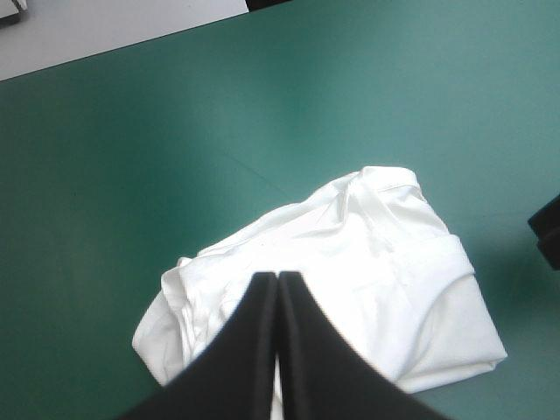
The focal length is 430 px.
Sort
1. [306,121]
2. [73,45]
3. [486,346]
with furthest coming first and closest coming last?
1. [73,45]
2. [306,121]
3. [486,346]

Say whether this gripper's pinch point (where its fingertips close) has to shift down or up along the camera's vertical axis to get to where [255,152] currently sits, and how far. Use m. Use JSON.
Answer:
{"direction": "up", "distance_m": 0.071}

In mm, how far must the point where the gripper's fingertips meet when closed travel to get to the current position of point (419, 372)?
274

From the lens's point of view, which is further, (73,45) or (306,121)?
(73,45)

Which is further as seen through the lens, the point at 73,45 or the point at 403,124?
the point at 73,45

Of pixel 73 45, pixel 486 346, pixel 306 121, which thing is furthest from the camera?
pixel 73 45

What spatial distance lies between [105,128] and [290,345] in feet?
1.585

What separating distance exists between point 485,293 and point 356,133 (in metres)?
0.203

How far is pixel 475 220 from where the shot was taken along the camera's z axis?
16.40 inches

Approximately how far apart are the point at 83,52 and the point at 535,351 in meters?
2.033

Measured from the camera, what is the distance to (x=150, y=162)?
0.480 metres

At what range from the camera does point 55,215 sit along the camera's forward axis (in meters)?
0.456

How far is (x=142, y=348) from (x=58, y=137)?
276 mm

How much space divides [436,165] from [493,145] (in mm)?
65

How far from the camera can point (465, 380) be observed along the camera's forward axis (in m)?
0.351

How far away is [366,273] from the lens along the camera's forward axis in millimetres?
355

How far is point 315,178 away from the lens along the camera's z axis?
45.3 centimetres

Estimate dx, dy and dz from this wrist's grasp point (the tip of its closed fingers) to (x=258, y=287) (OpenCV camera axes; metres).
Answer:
(-0.006, -0.008, -0.016)

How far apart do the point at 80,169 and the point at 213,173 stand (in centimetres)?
15.1

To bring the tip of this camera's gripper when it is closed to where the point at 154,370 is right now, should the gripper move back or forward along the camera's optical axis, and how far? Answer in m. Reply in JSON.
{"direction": "forward", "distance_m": 0.240}

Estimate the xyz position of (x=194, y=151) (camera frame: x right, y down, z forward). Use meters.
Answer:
(-0.091, -0.041, 0.482)

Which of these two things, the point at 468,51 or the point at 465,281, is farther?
the point at 468,51

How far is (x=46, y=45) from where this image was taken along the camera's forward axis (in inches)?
77.34

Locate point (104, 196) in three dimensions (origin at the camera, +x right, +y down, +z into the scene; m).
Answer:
(-0.183, 0.008, 0.463)

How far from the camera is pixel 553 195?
1.388 ft

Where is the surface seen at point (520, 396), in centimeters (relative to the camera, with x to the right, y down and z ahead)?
(19.1, 16.4, 34.2)

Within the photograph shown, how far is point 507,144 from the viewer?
45.5 cm
